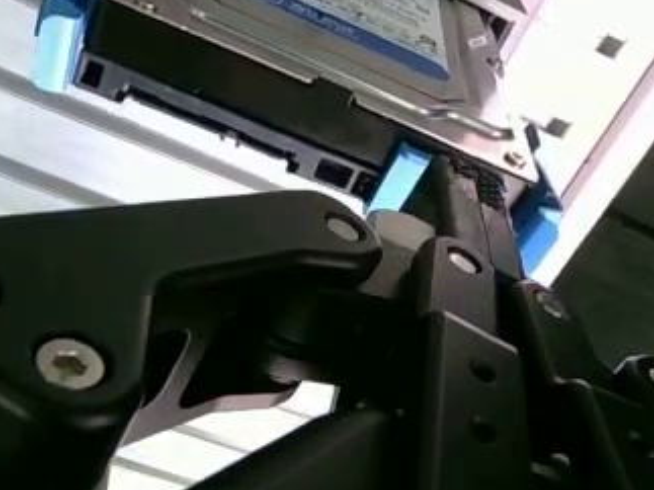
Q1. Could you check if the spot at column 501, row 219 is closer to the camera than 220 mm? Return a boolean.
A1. true

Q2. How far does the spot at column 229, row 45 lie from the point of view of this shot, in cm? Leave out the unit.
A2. 16.5

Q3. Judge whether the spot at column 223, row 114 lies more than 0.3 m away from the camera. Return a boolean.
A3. false

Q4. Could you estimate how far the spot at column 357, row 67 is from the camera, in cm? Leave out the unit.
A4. 18.1

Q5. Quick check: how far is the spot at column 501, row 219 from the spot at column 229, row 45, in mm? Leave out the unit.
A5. 65

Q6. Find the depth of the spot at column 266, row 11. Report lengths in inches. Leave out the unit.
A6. 7.3

